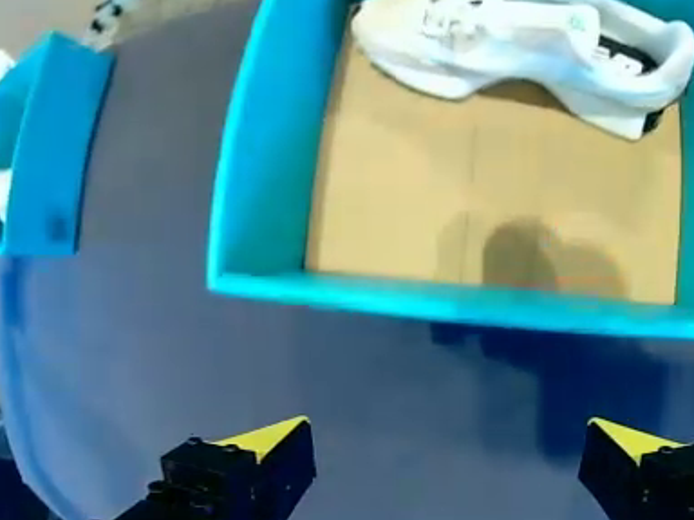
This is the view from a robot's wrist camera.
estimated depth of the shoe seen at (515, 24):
206mm
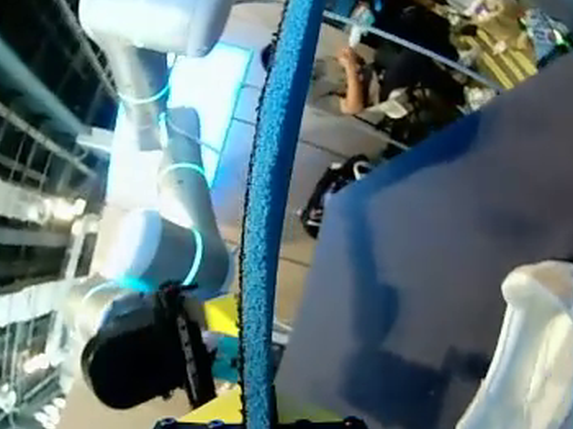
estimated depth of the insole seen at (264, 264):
71mm
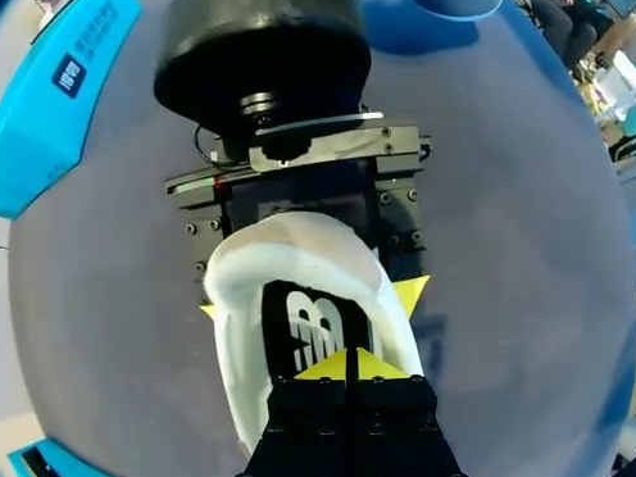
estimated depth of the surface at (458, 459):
145mm
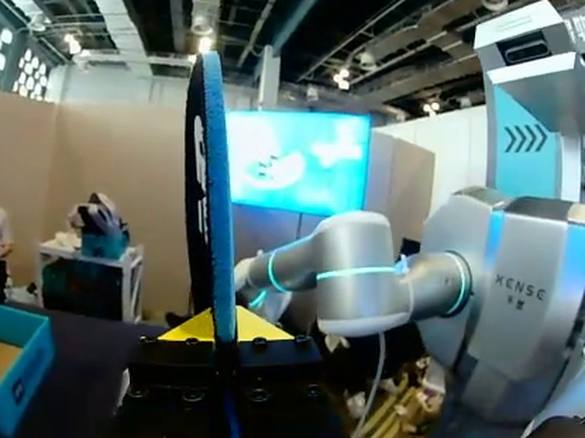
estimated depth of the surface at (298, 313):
2319mm
